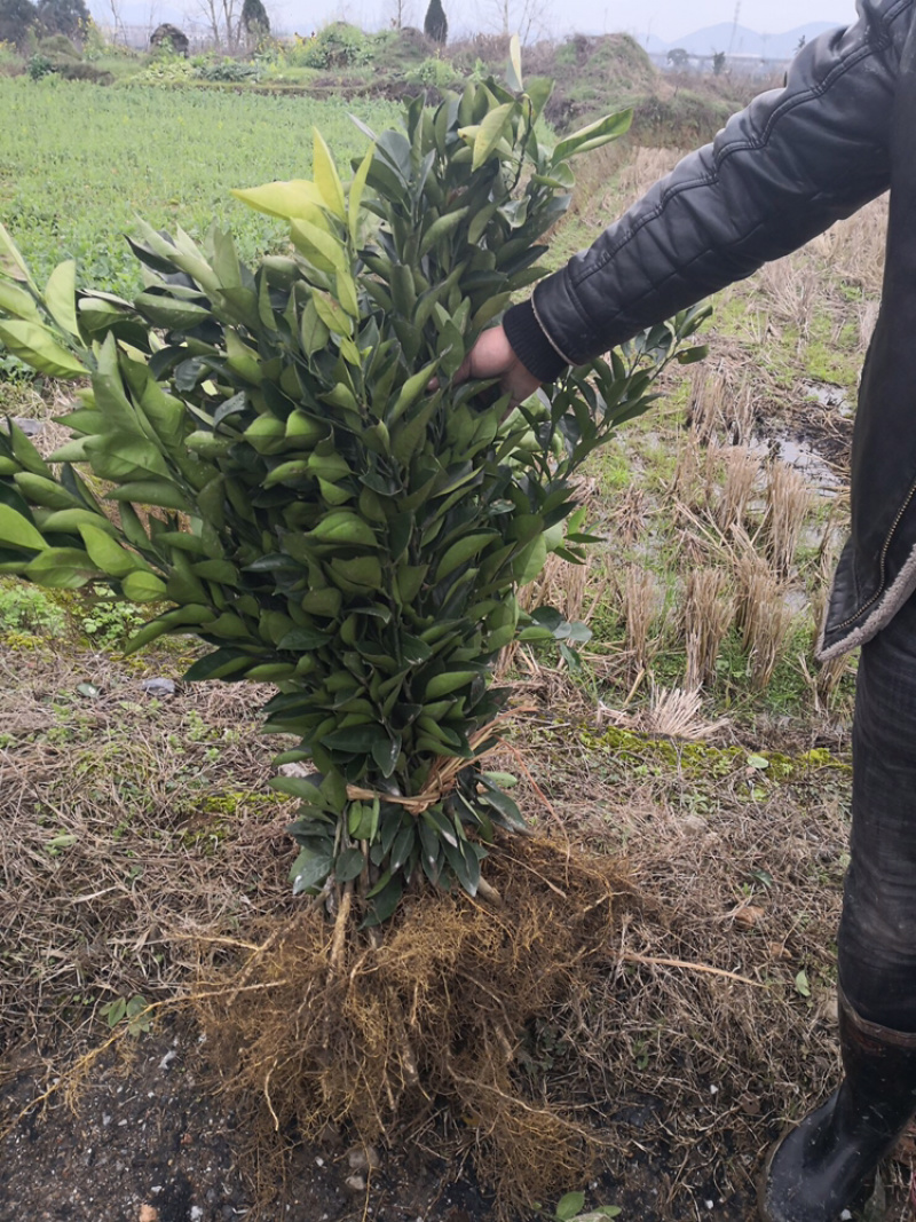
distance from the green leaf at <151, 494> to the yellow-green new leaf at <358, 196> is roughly 0.4 m
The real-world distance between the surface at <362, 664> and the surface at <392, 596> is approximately 0.1 m.
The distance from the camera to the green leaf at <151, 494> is 1.3 m.
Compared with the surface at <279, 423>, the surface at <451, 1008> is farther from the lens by 0.4 m.
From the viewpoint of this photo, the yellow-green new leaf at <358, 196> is 1.2 m away.
